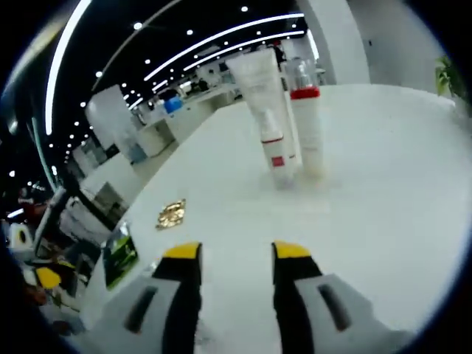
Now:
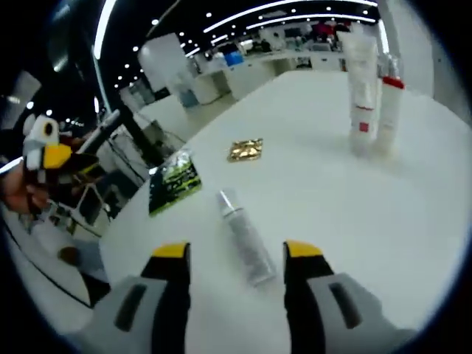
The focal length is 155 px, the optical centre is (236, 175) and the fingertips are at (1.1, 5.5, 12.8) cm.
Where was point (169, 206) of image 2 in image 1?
[120, 279]
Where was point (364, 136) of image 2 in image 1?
[283, 169]
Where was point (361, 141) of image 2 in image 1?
[281, 175]
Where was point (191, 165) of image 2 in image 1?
[129, 238]
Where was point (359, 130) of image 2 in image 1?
[273, 165]
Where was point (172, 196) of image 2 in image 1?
[119, 270]
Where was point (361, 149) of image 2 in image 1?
[285, 182]
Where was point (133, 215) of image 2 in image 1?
[96, 289]
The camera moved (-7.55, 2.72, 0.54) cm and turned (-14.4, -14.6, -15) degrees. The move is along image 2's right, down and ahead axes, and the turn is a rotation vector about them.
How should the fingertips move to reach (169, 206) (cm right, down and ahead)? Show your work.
Same point in image 1: (120, 279)
Lens distortion: too large to triangulate
Depth ~ 24.7 cm
Right of the camera ~ -11.6 cm
Down from the camera ~ 5.4 cm
Offset = (right, down, depth) - fingertips = (-11.6, 5.4, 24.7) - (1.1, 5.5, 12.8) = (-12.7, -0.1, 11.9) cm
Between the fingers? no
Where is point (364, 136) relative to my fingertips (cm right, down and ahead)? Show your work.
Same point in image 1: (283, 169)
Lens distortion: too large to triangulate
Depth ~ 16.5 cm
Right of the camera ~ 19.0 cm
Down from the camera ~ -5.7 cm
Offset = (right, down, depth) - fingertips = (19.0, -5.7, 16.5) - (1.1, 5.5, 12.8) = (17.9, -11.2, 3.7) cm
Between the fingers? no
